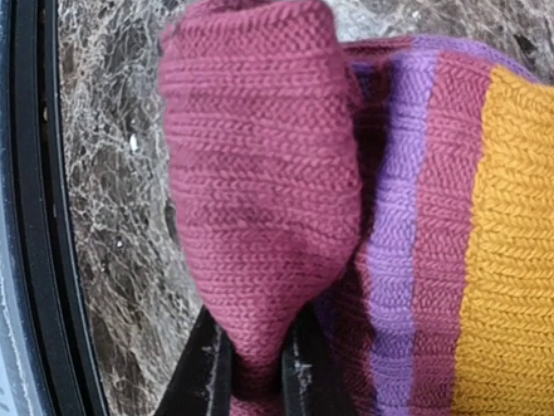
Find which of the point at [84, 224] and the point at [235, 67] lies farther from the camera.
I think the point at [84, 224].
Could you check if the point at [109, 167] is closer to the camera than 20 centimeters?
Yep.
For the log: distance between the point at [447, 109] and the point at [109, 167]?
About 11.2 centimeters.
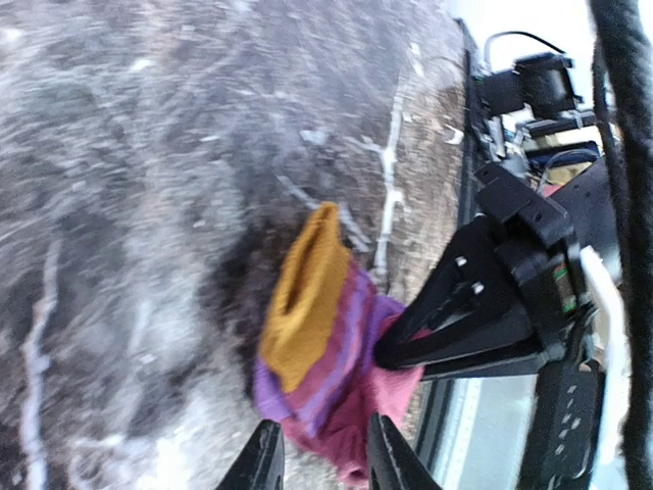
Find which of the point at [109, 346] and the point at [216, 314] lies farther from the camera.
I think the point at [216, 314].
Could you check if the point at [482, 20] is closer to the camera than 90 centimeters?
Yep.
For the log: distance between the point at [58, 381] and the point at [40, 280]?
About 3.0 centimeters.
